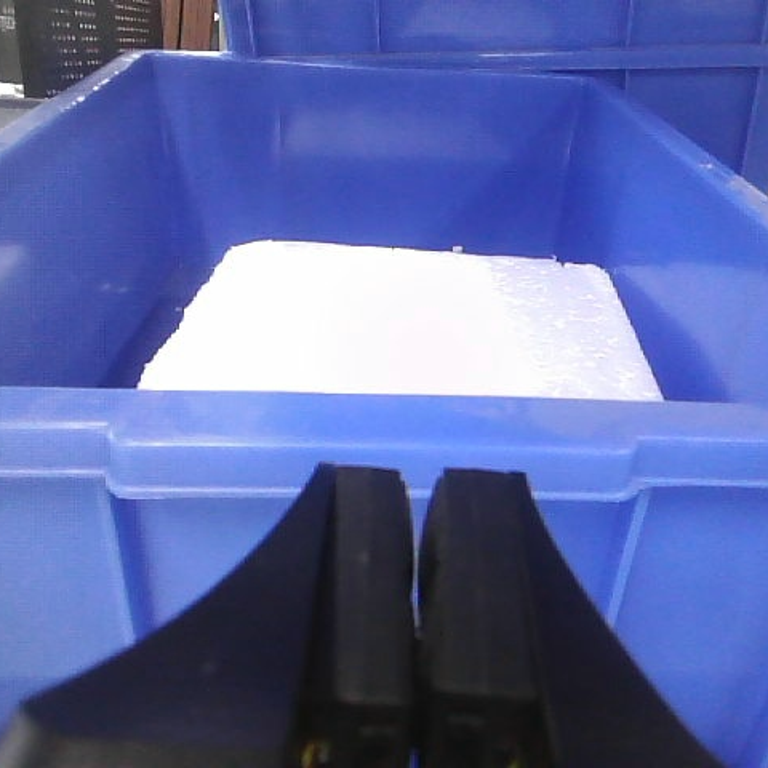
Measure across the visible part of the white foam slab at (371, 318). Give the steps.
Physical size ≈ 24.6 cm
Edge pixels: (183, 314), (631, 325)
Size in the image = √((631 − 183)² + (325 − 314)²) = 448 px
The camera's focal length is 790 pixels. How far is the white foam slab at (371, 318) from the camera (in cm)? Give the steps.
Distance = focal length × physical size ÷ size in the image = 790 × 24.6 ÷ 448 = 43.4 cm
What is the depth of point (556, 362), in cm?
40.0
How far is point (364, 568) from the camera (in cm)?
9.4
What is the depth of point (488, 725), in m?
0.07
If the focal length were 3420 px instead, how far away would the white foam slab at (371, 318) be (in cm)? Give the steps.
Distance = focal length × physical size ÷ size in the image = 3420 × 24.6 ÷ 448 = 187.8 cm
